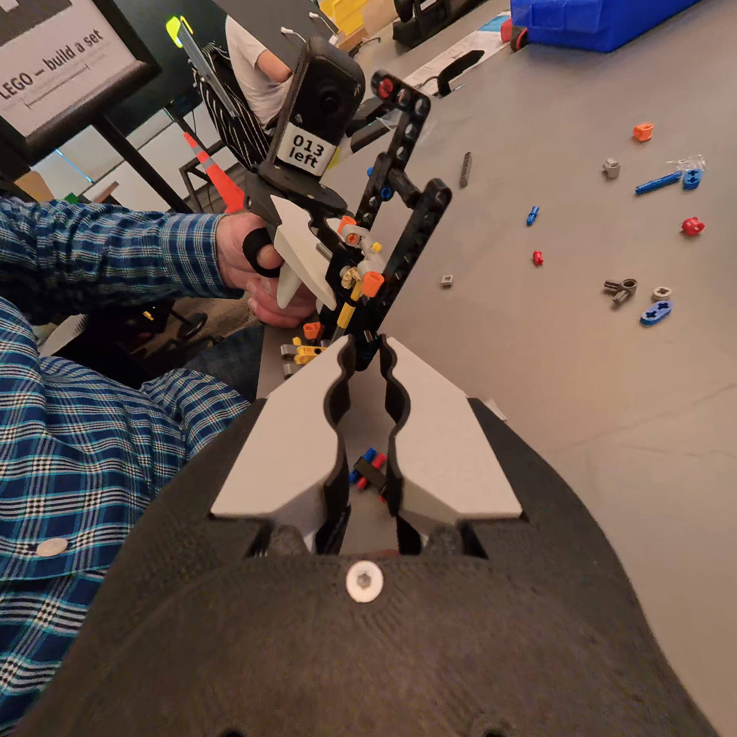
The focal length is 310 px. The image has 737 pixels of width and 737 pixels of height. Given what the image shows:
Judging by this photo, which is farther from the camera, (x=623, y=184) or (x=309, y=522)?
(x=623, y=184)

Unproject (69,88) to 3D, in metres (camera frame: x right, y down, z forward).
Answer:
(-0.410, -0.384, 0.424)

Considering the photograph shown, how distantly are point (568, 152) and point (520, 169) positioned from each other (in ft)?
0.127

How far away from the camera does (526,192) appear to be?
0.272 meters

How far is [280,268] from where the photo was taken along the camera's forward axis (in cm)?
22.8

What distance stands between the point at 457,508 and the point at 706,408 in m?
0.149

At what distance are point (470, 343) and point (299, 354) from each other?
0.114 metres

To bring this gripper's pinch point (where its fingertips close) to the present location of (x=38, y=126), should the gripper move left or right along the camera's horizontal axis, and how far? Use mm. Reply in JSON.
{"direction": "left", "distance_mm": 442}

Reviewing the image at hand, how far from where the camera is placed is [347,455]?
0.203m

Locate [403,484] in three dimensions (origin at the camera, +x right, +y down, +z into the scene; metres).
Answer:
(0.008, 0.026, 0.070)

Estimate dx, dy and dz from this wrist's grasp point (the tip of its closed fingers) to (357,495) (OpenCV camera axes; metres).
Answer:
(-0.007, 0.091, 0.033)

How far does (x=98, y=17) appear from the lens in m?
0.426

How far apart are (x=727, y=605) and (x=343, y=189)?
525 mm

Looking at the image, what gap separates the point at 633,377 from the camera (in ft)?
0.510

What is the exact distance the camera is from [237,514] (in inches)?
2.48

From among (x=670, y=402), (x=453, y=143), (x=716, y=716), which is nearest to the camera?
(x=716, y=716)

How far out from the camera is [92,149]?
149.55 inches

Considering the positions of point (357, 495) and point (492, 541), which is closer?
point (492, 541)

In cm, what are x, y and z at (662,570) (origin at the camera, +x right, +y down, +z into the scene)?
(11.0, 7.6, 11.6)

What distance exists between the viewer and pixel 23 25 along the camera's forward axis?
0.384 metres

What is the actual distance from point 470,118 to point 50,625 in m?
0.589

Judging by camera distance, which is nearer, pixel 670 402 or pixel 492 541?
pixel 492 541

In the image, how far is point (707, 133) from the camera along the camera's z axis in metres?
0.220

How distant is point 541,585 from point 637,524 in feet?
0.365

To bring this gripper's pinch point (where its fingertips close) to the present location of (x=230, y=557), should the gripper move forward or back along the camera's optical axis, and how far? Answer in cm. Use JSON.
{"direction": "back", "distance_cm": 9.7}

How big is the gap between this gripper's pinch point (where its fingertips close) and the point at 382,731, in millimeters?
130

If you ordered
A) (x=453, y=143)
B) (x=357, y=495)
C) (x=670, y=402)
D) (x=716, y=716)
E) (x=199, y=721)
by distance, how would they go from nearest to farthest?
(x=199, y=721) → (x=716, y=716) → (x=670, y=402) → (x=357, y=495) → (x=453, y=143)
